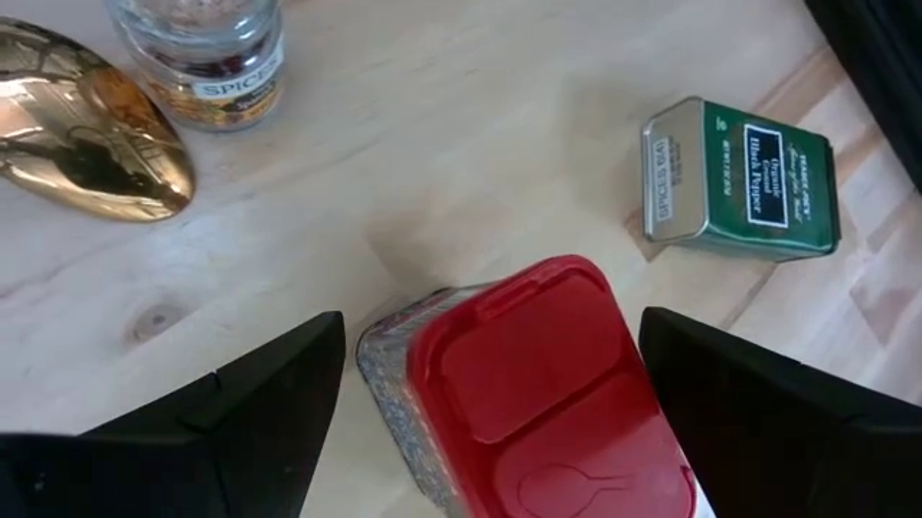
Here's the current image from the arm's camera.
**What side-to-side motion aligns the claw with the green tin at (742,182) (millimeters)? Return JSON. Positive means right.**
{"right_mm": 106}

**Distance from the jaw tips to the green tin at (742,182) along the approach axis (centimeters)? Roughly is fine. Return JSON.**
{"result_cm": 9}

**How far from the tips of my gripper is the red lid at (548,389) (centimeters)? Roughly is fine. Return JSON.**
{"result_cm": 2}

